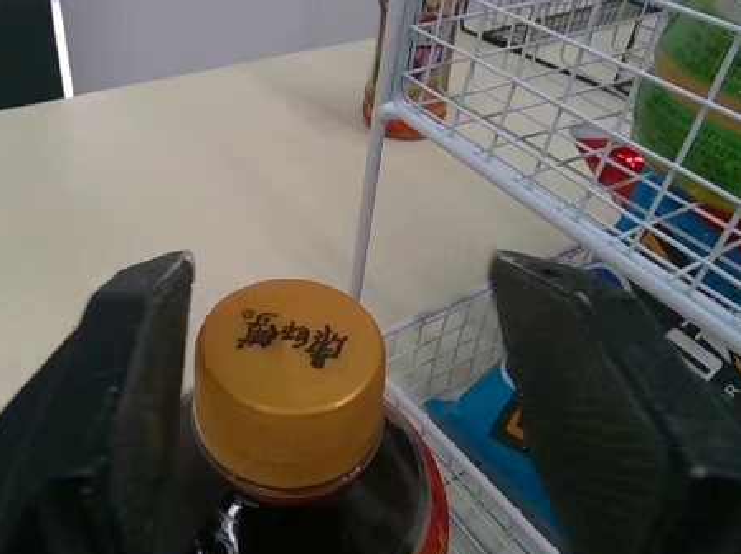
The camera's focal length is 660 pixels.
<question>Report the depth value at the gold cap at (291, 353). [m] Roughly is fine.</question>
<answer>0.09</answer>
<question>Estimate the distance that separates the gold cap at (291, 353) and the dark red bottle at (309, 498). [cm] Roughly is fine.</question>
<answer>2</answer>
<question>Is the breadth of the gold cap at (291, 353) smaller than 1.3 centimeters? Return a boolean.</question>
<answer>false</answer>
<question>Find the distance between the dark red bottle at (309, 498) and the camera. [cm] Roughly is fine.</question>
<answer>10</answer>
